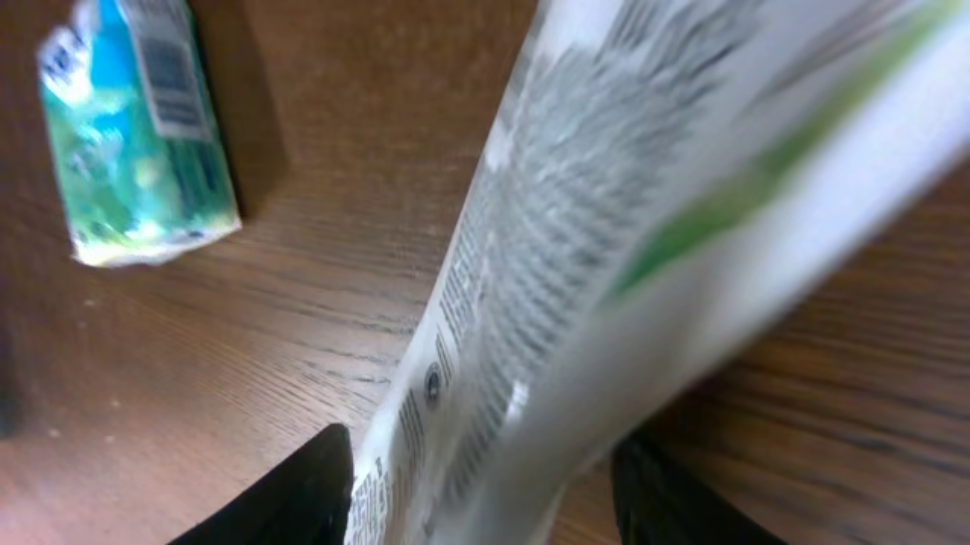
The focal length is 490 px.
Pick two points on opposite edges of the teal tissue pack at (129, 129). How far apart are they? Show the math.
True span ≈ 5.6 cm
Opposite edges: (50, 148), (214, 110)
Span in pixels = √((214 - 50)² + (148 - 110)²) = 168 px
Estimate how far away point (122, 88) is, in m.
0.140
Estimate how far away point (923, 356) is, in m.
0.074
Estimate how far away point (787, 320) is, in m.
0.083
